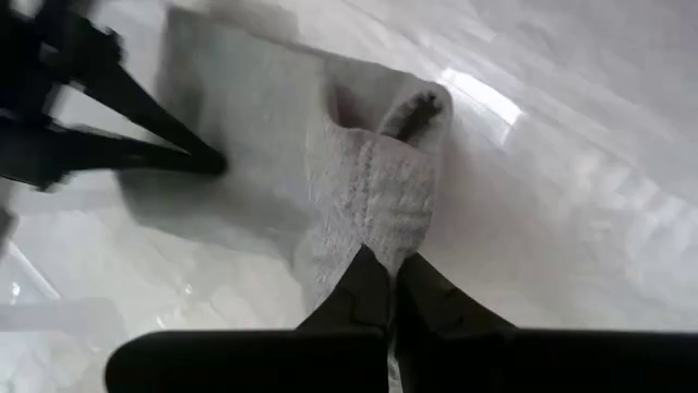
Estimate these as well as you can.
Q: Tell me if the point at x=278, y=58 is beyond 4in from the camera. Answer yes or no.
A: yes
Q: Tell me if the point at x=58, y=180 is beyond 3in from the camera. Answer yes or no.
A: yes
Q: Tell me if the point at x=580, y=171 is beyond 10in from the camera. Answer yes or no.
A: no
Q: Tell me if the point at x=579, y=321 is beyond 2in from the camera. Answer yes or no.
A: yes
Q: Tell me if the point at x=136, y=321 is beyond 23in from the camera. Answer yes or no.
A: no
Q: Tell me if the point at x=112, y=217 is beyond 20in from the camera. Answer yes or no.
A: no
